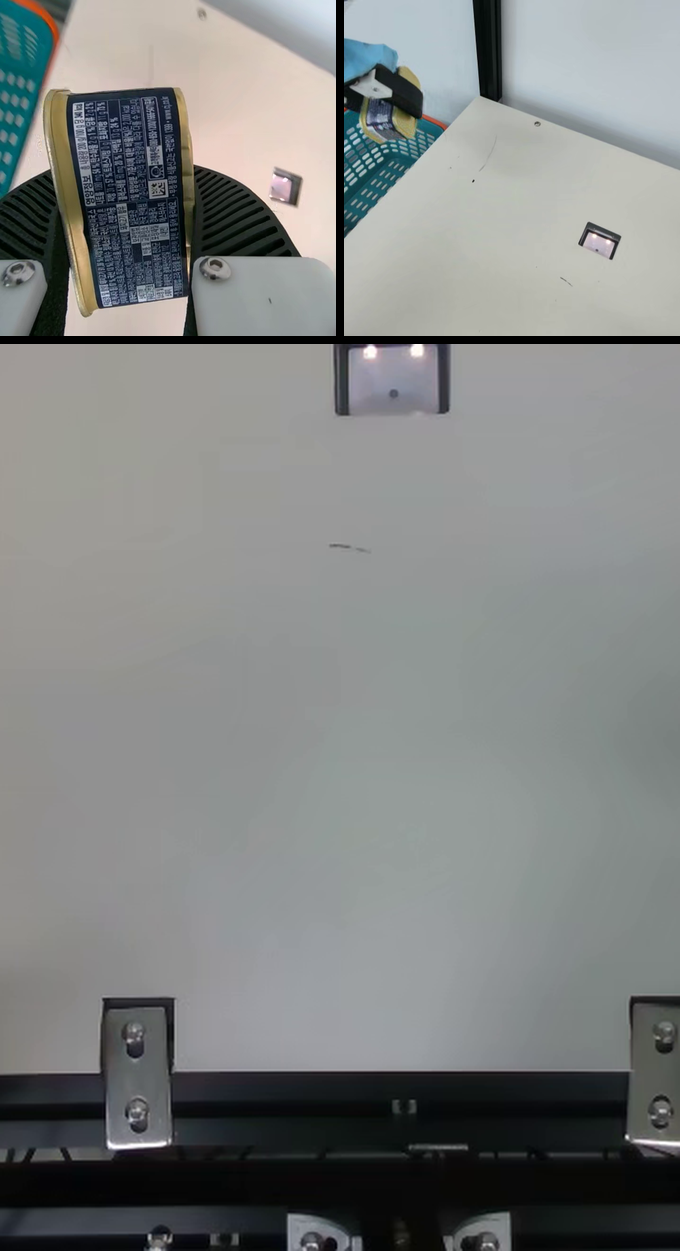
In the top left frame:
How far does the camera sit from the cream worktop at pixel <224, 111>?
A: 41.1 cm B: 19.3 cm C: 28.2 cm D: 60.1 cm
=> A: 41.1 cm
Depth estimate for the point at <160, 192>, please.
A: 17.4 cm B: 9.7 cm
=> B: 9.7 cm
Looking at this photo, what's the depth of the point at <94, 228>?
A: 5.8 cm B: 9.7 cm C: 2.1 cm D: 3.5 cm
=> B: 9.7 cm
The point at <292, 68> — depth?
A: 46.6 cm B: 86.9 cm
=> A: 46.6 cm
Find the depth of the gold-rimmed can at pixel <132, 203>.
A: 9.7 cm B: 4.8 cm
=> A: 9.7 cm
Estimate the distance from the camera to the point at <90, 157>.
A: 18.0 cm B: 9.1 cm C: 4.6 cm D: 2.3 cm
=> B: 9.1 cm
